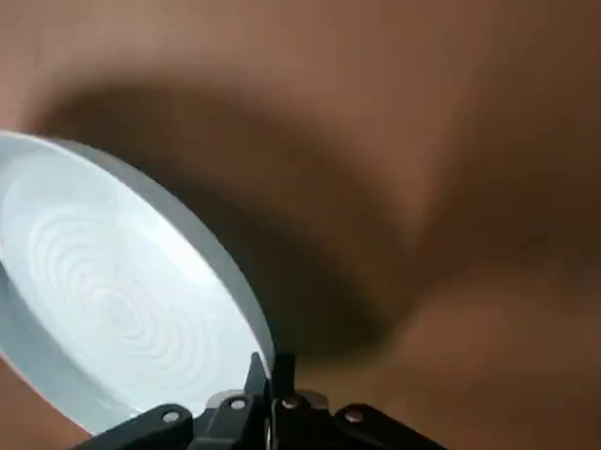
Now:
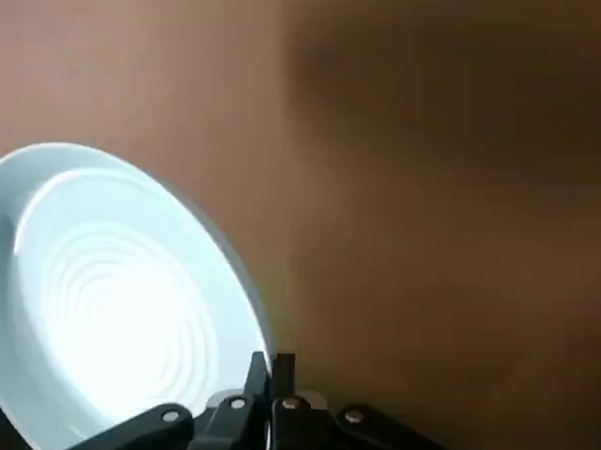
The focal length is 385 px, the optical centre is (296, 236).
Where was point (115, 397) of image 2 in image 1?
out of view
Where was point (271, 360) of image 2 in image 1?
on the gripper
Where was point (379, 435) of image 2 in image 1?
on the gripper
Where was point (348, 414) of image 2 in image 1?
on the gripper
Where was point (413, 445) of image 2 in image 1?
on the gripper
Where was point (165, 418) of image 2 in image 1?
on the gripper
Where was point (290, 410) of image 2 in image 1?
on the gripper
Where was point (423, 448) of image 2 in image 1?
on the gripper
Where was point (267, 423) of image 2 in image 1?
on the gripper
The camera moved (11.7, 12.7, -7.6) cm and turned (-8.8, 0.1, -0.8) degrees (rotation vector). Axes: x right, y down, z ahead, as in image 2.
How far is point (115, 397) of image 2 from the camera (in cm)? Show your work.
Match in image 1: out of view, so can't triangulate
Estimated depth ≈ 19.9 cm
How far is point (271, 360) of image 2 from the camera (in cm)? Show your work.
Match in image 1: it moves with the camera, so can't triangulate
Estimated depth ≈ 13.7 cm
